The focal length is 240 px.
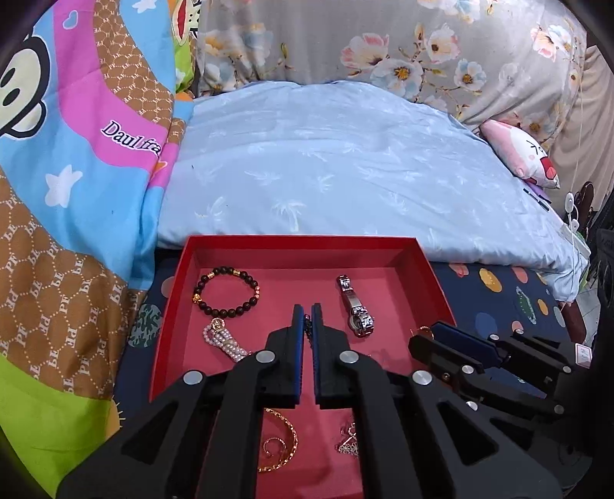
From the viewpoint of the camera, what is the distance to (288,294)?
0.236 meters

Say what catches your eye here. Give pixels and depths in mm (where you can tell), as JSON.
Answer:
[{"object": "pale blue pillow", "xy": [345, 165], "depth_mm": 362}, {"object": "colourful monkey blanket", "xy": [77, 173]}, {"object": "silver watch", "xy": [355, 307], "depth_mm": 221}, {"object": "red tray", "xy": [303, 246], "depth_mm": 236}, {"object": "pink plush", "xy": [526, 154]}, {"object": "dark bead bracelet", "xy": [225, 292]}]

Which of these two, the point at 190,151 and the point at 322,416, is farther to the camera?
the point at 190,151

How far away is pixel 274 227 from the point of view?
0.806ft

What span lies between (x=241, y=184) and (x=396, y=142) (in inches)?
15.35

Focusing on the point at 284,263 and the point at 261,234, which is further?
the point at 284,263

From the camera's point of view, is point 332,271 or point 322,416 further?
point 332,271

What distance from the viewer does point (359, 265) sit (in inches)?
10.39

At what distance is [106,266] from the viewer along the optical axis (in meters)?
0.160

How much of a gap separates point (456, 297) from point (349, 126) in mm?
459

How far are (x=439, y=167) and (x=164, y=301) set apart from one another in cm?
55.1

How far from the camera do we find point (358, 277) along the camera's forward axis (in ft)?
0.850

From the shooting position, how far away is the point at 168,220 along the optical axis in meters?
0.236

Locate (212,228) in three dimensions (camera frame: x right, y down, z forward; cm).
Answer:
(-10.0, -2.2, 23.6)

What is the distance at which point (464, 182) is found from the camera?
0.421 meters

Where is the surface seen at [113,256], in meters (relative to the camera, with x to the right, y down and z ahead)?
(-0.181, 0.007, 0.167)

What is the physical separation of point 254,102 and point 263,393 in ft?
2.353

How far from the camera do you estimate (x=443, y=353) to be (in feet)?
0.368
